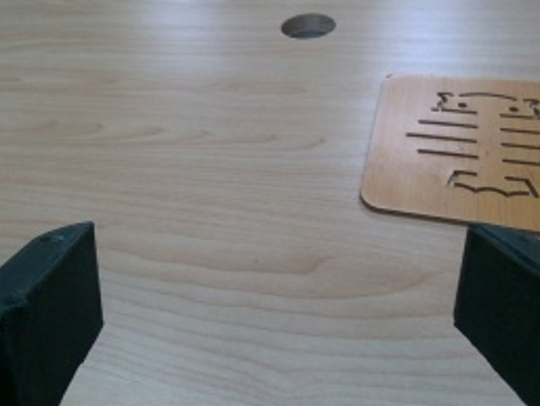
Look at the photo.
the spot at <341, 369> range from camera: 200 mm
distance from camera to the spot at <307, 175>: 287 mm
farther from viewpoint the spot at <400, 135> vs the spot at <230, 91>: the spot at <230, 91>
